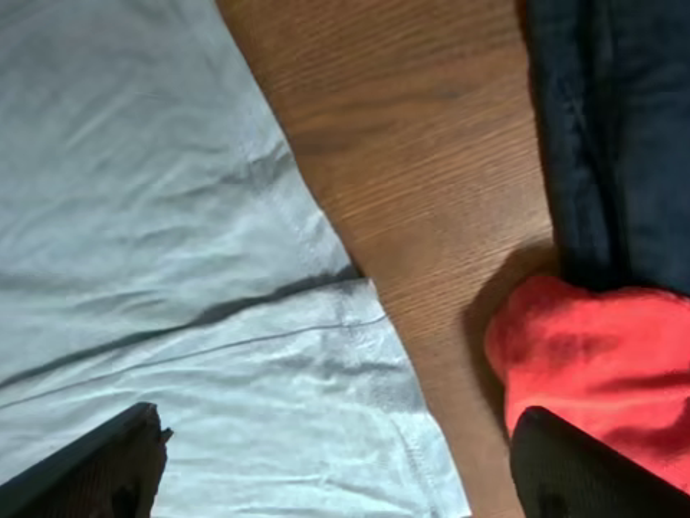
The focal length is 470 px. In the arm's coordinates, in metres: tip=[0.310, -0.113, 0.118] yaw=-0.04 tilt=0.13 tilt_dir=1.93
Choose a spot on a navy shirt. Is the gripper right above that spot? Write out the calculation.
Navy shirt: at (630, 131)
Spot straight below the gripper: (353, 250)
Gap right in the image ~ 0.103 m
Gap up in the image ~ 0.055 m
Image right, in the arm's axes = (cos(yaw), sin(yaw)) = (cos(-0.04), sin(-0.04)) = (0.999, -0.040)
Image up, in the arm's axes = (-sin(yaw), cos(yaw)) = (0.040, 0.999)
Move = gap right * image right + gap up * image up = 0.103 * (0.999, -0.040) + 0.055 * (0.040, 0.999) = (0.105, 0.051) m
Target = tip + move = (0.310, -0.113) + (0.105, 0.051) = (0.415, -0.062) m
Distance to move = sqrt(0.105**2 + 0.051**2) = 0.117 m
Lined up (within 0.02 m)? 0.117 >= 0.02, so no
